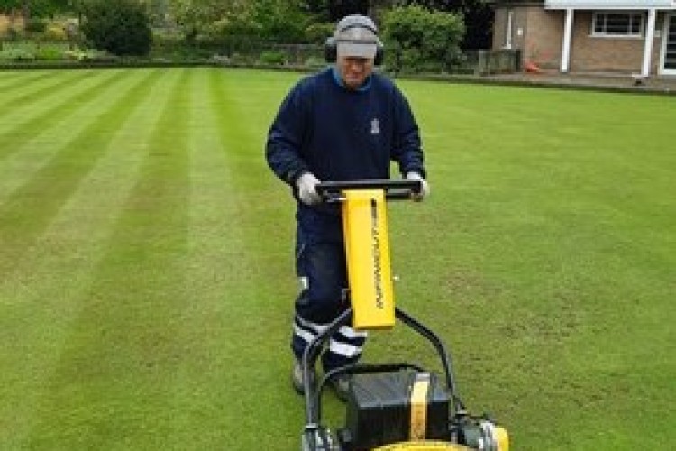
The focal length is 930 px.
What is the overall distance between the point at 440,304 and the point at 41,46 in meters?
42.6

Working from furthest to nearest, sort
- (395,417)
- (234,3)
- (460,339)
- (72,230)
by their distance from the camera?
(234,3), (72,230), (460,339), (395,417)

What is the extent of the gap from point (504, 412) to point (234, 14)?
41804 mm

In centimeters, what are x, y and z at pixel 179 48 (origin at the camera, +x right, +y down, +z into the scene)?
(-775, -868, 4547)

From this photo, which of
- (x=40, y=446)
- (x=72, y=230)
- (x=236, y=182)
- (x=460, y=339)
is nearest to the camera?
(x=40, y=446)

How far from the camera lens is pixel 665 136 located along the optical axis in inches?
643

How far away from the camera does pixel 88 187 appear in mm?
10469

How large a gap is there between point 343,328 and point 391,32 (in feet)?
108

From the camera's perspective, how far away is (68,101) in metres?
20.6

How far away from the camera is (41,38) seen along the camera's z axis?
51375 mm

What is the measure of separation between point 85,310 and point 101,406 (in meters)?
1.60

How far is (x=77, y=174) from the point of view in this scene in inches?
442

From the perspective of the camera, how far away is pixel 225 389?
4.92m

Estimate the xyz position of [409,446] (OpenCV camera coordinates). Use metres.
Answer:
(0.25, 0.76, 3.21)

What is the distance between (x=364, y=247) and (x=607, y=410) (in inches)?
71.9

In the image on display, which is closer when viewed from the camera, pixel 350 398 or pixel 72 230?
pixel 350 398

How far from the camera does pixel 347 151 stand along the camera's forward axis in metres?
4.41

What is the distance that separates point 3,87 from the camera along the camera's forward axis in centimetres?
2448

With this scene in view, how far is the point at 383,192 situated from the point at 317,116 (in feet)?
2.26

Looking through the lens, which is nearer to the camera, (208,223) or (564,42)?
(208,223)

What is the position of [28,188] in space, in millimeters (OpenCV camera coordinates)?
(-3407, -412, 10211)

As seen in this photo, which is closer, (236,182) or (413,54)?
(236,182)

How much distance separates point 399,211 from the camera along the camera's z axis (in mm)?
9586
